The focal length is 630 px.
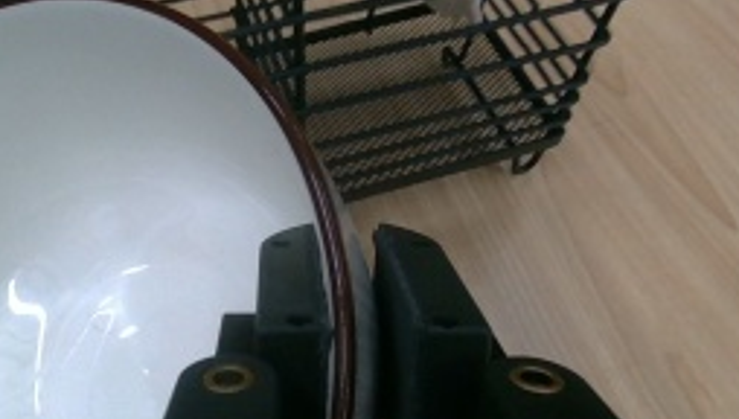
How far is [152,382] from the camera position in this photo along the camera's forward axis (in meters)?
0.15

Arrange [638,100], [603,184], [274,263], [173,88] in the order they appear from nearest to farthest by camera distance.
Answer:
1. [274,263]
2. [173,88]
3. [603,184]
4. [638,100]

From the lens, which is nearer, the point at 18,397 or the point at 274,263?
the point at 274,263

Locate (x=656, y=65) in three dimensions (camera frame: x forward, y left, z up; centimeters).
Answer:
(30.7, -12.6, 6.4)

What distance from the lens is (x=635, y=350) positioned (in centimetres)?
22.9

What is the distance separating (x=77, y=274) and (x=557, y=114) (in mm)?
171

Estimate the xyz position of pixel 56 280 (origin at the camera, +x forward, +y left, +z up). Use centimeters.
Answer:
(16.2, 8.5, -1.9)

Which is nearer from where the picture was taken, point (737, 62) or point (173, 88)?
point (173, 88)

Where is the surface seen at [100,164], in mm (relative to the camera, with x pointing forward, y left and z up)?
(158, 70, 12)

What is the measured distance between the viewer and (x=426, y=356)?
76 mm

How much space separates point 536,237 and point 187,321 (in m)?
0.15

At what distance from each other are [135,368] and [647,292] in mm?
182

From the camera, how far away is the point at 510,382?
0.236 feet

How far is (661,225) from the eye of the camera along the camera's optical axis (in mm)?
260

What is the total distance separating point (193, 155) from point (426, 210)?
0.12m

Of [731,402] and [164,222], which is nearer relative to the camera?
[164,222]

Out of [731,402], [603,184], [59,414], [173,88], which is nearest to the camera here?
[173,88]

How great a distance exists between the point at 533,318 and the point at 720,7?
0.20m

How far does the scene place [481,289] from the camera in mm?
237

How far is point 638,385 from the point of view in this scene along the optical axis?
222 mm

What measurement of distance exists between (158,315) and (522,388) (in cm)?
11.3

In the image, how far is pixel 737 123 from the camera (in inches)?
11.50

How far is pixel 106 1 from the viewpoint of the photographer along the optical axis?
0.11 m
